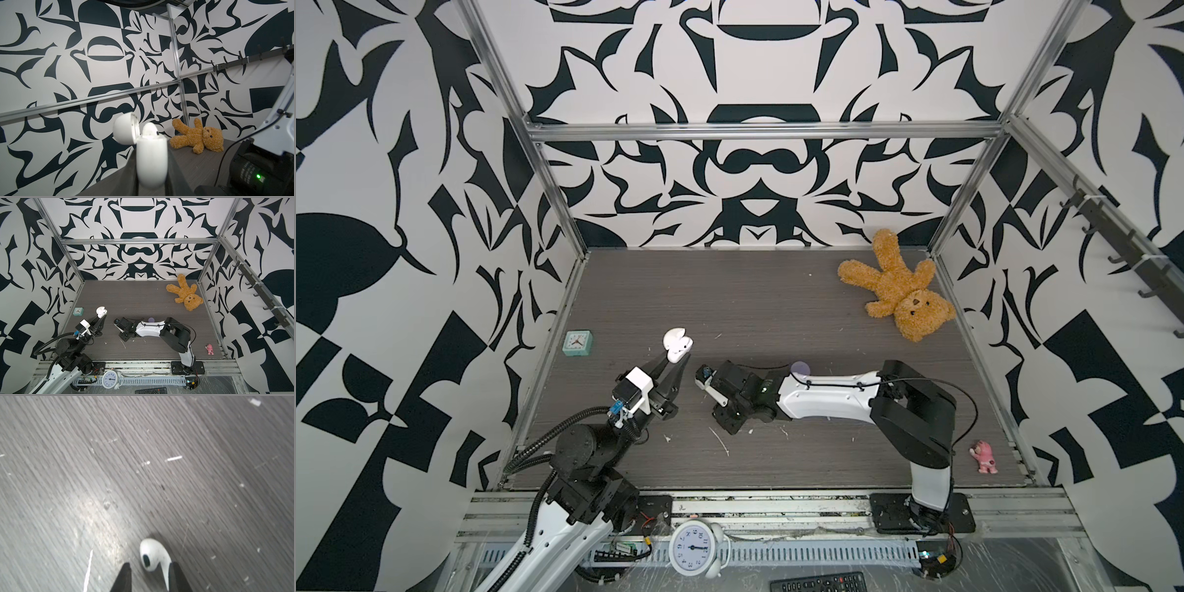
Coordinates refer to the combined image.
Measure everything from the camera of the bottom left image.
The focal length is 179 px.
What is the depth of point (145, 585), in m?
0.109
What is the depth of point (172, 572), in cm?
8.3
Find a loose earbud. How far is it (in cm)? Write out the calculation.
Location: (153, 553)
Edges: (148, 571), (168, 552)
Apparent size = √((168 - 148)² + (571 - 552)²) = 28 px
Actual size ≈ 1.6 cm
Distance = focal length · actual size / apparent size = 179 · 1.6 / 28 = 10.2 cm
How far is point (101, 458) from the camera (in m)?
0.116
